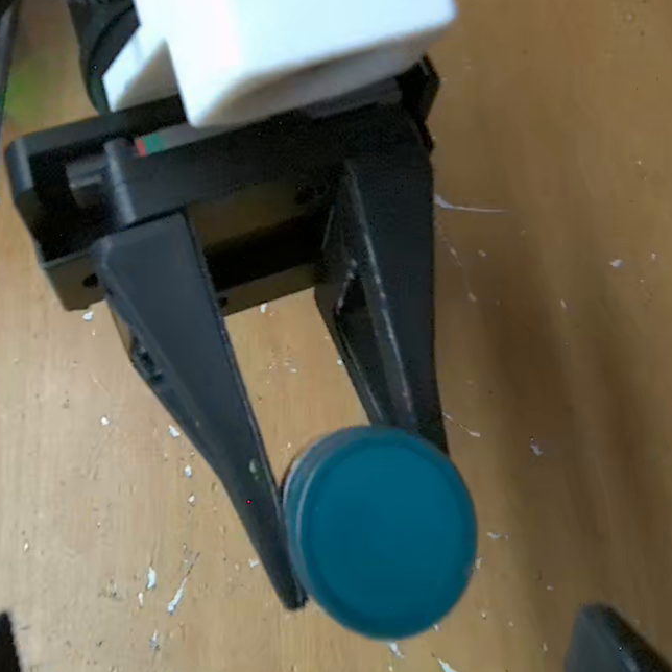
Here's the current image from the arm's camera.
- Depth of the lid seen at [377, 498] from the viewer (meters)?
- 0.123 m.
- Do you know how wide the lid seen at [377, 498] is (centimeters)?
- 3.3 cm.
